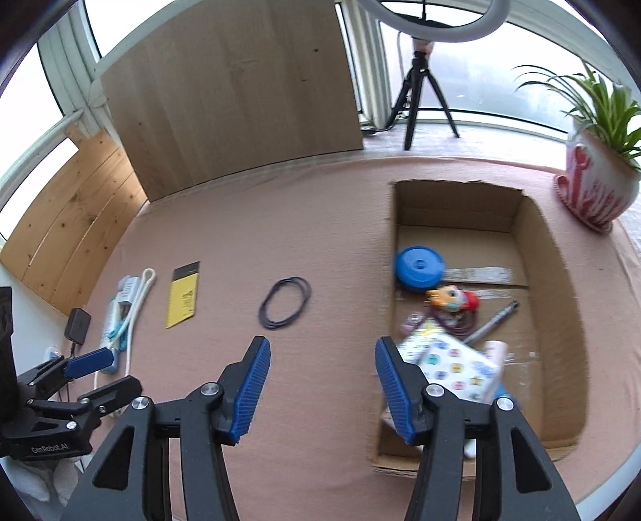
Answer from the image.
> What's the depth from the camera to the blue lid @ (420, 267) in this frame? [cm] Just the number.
20.5
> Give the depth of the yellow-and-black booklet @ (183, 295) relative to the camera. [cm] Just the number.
28.2
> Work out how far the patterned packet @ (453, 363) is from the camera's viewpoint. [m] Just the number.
0.136
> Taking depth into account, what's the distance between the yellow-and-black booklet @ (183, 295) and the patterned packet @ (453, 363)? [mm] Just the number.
301
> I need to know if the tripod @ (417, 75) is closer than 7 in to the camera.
no
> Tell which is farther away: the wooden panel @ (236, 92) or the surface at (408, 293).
wooden panel @ (236, 92)
